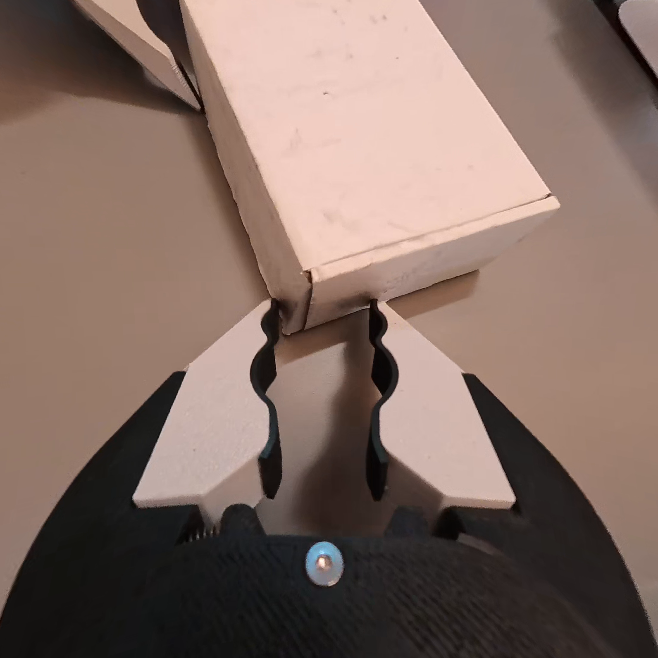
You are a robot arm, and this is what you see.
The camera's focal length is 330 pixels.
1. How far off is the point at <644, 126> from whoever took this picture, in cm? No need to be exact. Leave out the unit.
24
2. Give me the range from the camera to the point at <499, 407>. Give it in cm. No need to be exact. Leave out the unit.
8
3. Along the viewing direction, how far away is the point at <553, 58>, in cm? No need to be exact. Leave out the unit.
25
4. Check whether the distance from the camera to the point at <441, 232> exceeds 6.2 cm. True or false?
true
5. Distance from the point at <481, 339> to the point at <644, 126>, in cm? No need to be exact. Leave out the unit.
22
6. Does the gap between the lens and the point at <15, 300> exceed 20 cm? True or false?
false
